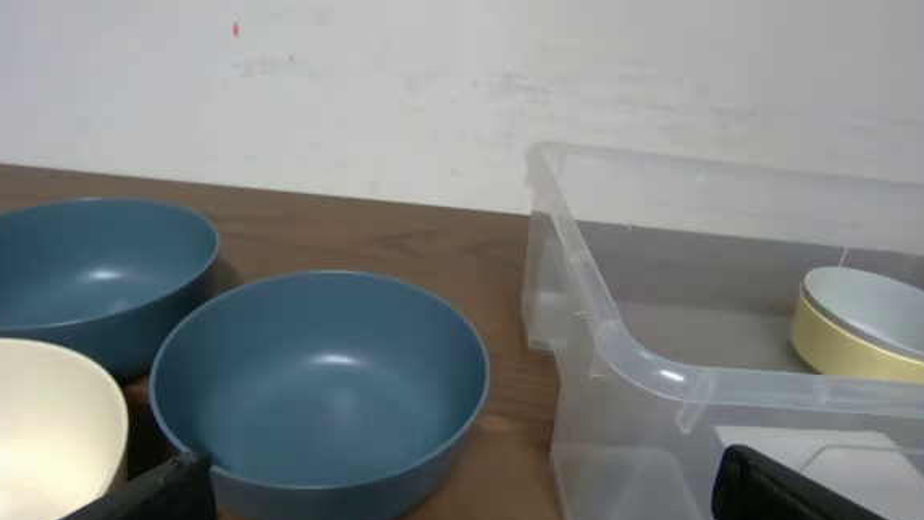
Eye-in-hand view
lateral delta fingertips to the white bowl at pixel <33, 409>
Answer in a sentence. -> With respect to the gripper tips, the lateral displacement of the white bowl at pixel <33, 409> is 20.9 cm left.
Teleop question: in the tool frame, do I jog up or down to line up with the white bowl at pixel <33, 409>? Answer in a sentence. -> In gripper coordinates, the vertical direction toward the white bowl at pixel <33, 409> is down.
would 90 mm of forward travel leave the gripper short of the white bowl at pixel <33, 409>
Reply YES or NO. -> YES
